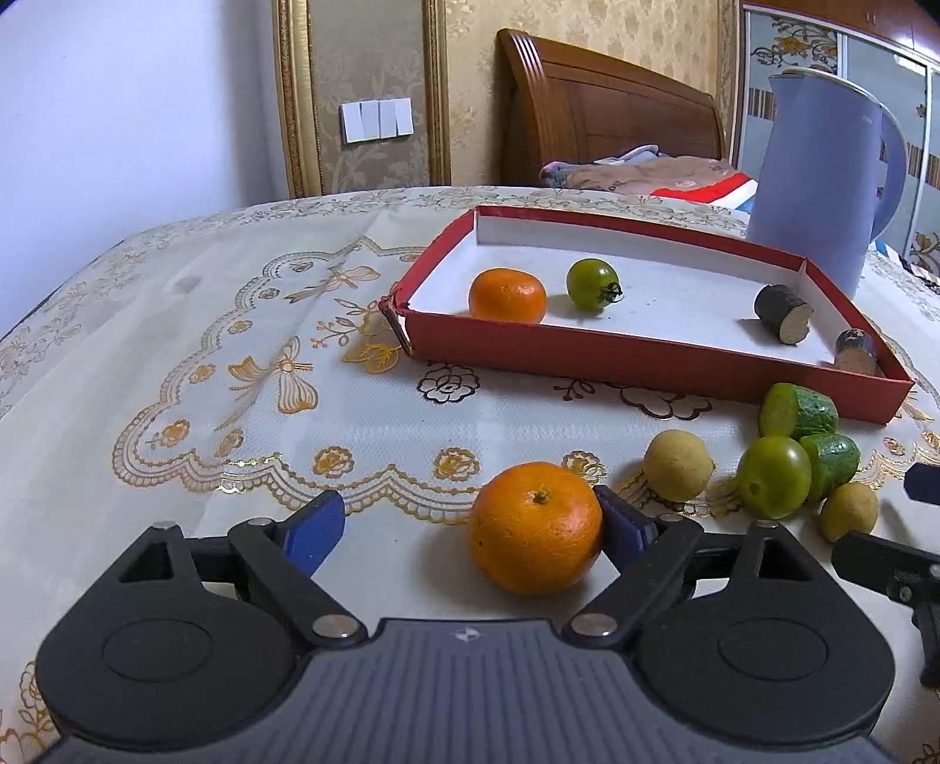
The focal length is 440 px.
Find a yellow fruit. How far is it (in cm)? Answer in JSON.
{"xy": [677, 462], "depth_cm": 15.2}
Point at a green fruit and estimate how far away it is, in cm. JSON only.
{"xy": [775, 473], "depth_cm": 13.8}
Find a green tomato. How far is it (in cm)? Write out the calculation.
Location: (592, 282)
Endpoints: (580, 260), (604, 307)
Apparent size = sqrt((604 - 580)**2 + (307 - 260)**2) = 53 px
Actual size ~ 3.4 cm
Depth = focal length * actual size / apparent size = 440 * 3.4 / 53 = 28.2 cm
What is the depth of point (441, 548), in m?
0.15
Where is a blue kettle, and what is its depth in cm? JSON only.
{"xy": [817, 208], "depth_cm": 30.0}
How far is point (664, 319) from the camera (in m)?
0.27
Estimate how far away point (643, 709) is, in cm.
4.1
